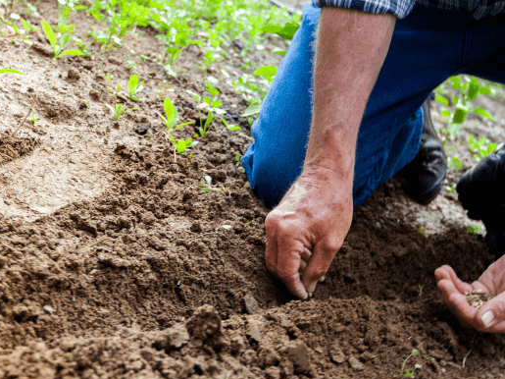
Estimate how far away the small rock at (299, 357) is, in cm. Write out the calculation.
Edges: (292, 341), (306, 374)
Physical size ~ 4.3 cm
Size in the image = sqrt((306 - 292)**2 + (374 - 341)**2) = 36 px
Focal length ~ 920 px
Distance from the camera = focal length * physical size / size in the image = 920 * 4.3 / 36 = 109.9 cm
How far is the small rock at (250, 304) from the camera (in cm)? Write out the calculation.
Edges: (247, 294), (254, 314)
Physical size ~ 2.8 cm
Size in the image = sqrt((254 - 247)**2 + (314 - 294)**2) = 21 px
Distance from the camera = focal length * physical size / size in the image = 920 * 2.8 / 21 = 122.7 cm
